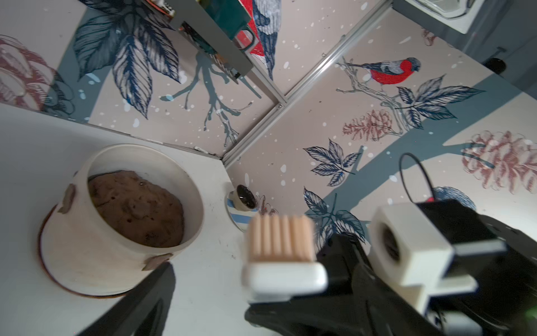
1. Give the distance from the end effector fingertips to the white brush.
2.9 cm.
